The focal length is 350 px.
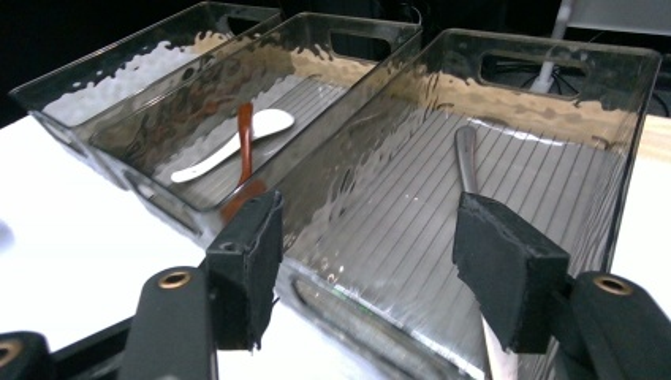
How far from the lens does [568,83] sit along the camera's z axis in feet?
4.79

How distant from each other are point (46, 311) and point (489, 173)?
353mm

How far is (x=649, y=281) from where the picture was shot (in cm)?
20.2

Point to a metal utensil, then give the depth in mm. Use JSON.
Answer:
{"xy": [467, 157], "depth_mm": 289}

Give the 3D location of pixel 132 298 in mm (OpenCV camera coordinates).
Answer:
(-147, 78, 247)

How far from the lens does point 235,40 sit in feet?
1.21

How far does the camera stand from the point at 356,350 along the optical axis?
18.8 centimetres

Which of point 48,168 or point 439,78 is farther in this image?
point 48,168

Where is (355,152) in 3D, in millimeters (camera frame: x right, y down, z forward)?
(14, -27, 250)

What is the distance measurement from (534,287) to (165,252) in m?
0.27

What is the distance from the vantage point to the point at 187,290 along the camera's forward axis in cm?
6.3

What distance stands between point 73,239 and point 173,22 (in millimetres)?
311

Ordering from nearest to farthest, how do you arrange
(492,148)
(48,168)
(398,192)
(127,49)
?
(398,192) → (492,148) → (48,168) → (127,49)

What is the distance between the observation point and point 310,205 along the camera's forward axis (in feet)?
0.74

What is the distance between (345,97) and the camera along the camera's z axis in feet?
0.83

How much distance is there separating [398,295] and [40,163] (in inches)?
16.98

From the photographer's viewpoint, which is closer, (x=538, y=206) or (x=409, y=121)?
(x=538, y=206)

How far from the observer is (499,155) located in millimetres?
289
